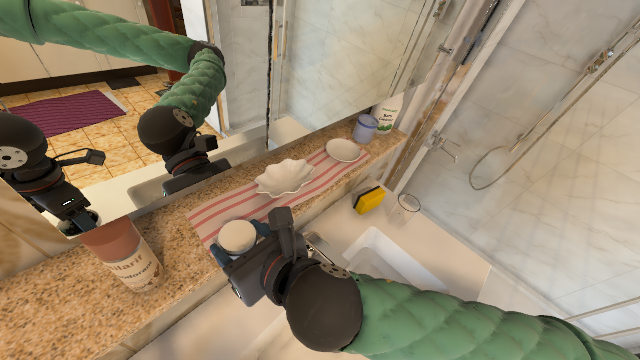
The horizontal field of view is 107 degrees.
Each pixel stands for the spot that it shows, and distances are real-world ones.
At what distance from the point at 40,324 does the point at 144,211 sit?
7.58 inches

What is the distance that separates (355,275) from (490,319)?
179 mm

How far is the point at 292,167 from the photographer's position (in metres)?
0.589

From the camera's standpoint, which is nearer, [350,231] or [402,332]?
[402,332]

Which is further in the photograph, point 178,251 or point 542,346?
point 178,251

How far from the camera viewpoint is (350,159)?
2.198 feet

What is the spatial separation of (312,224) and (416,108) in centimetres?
57.7

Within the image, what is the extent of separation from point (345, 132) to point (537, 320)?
1.999 ft

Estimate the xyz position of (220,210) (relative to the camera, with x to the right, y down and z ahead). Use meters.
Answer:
(-0.205, 0.063, 0.487)

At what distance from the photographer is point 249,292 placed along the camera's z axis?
30.0 centimetres

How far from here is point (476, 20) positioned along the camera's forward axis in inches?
25.90

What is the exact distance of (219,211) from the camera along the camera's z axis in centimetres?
48.5

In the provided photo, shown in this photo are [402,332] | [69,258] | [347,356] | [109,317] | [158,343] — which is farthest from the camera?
[347,356]

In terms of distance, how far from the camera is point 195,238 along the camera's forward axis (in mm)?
438

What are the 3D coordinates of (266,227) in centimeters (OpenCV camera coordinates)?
(-9.2, 8.1, 40.6)

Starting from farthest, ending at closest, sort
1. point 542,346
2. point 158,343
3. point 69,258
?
point 158,343, point 69,258, point 542,346

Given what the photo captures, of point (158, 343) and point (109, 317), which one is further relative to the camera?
point (158, 343)

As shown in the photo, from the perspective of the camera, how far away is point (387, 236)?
26.52 inches

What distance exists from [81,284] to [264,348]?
345 millimetres

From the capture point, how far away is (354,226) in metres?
0.676

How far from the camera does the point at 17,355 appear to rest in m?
0.294

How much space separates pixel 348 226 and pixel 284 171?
245mm

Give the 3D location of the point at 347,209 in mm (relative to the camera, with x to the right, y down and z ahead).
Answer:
(83, 89, 715)
